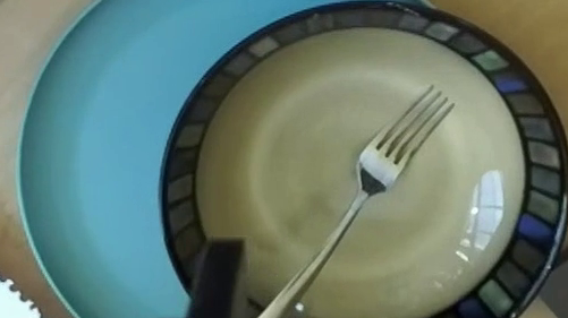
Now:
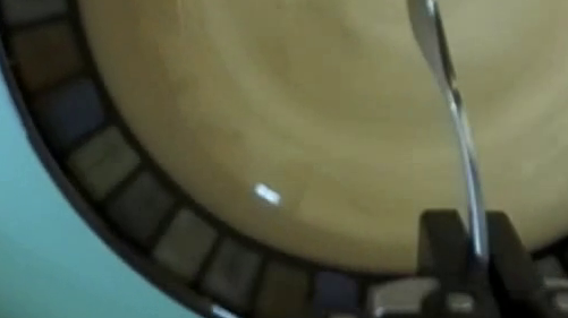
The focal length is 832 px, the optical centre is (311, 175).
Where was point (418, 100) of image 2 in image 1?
[365, 240]
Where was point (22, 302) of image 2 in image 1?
out of view
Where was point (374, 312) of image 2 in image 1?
on the gripper
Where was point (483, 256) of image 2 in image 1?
on the gripper
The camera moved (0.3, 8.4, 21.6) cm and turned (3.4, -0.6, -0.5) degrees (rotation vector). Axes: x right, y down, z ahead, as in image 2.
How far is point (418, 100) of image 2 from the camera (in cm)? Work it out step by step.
Match in image 1: (365, 240)
Lens distortion: small
Without the rotation = (365, 240) rotated by (-3.4, 0.6, 0.5) degrees = (373, 291)
Parallax in y = 291 − 100 = 191 px
Pixels from centre = 291 − 175 = 116 px
Depth = (focal length × move down − pixels from centre × move ahead) ÷ parallax = (832 × 8.4 − 116 × 21.6) ÷ 191 = (6988.8 − 2505.6) ÷ 191 = 4483.2 ÷ 191 = 23.5 cm
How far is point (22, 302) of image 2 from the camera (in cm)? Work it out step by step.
Match in image 1: out of view, so can't triangulate
Estimated depth ≈ 26.0 cm
